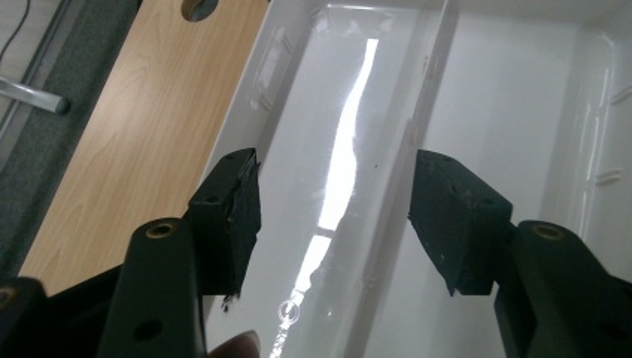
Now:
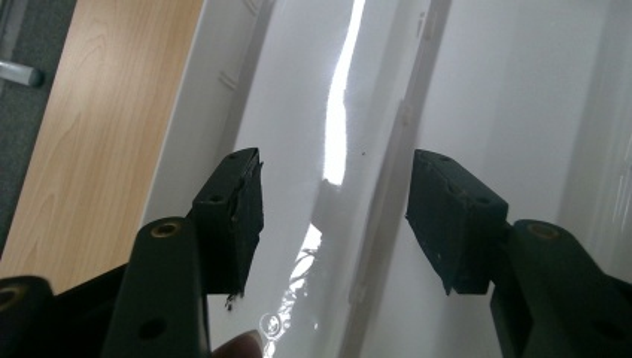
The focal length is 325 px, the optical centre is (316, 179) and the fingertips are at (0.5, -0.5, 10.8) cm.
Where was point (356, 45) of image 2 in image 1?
[369, 80]
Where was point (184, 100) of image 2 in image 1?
[229, 115]
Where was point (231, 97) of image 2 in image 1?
[266, 117]
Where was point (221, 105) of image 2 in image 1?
[257, 123]
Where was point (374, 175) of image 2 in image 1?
[384, 184]
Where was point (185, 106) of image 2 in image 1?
[229, 120]
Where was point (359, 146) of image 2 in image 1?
[373, 160]
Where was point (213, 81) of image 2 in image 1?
[255, 101]
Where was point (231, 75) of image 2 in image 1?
[269, 98]
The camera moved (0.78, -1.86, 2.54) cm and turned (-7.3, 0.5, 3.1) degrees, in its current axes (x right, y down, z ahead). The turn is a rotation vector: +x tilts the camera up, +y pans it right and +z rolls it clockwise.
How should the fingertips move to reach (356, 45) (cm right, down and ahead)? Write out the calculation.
Match in image 1: (369, 80)
Lens distortion: small
Corrected for the turn = (369, 80) rotated by (7.3, -0.5, -3.1) degrees = (362, 30)
Parallax in y = 30 - 45 = -15 px
Pixels from centre = 30 - 179 = -149 px
Depth = (focal length * move down - pixels from centre * move ahead) / parallax = (325 * (-1.86) - (-149) * 2.54) / (-15) = (-604.5 - (-378.46)) / (-15) = -226.04 / (-15) = 15.1 cm
Right of the camera = (x - centre x) * depth / focal length = (356 - 316) * 15.1 / 325 = 1.9 cm
Down from the camera = (y - centre y) * depth / focal length = (45 - 179) * 15.1 / 325 = -6.2 cm
Offset = (right, down, depth) - fingertips = (1.9, -6.2, 15.1) - (0.5, -0.5, 10.8) = (1.4, -5.7, 4.3) cm
Would closing now pinch that exact spot? no
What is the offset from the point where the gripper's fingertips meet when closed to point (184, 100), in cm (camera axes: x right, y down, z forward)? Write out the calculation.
Match in image 1: (229, 115)
Lens distortion: small
Corrected for the turn = (229, 115) rotated by (7.3, -0.5, -3.1) degrees = (218, 76)
Parallax in x = 218 - 184 = 34 px
Pixels from centre = 218 - 316 = -98 px
Depth = (focal length * move right - pixels from centre * move ahead) / parallax = (325 * 0.78 - (-98) * 2.54) / 34 = (253.5 - (-248.92)) / 34 = 502.42 / 34 = 14.8 cm
Right of the camera = (x - centre x) * depth / focal length = (184 - 316) * 14.8 / 325 = -6.0 cm
Down from the camera = (y - centre y) * depth / focal length = (100 - 179) * 14.8 / 325 = -3.6 cm
Offset = (right, down, depth) - fingertips = (-6.0, -3.6, 14.8) - (0.5, -0.5, 10.8) = (-6.5, -3.1, 4.0) cm
Would closing now pinch that exact spot? no
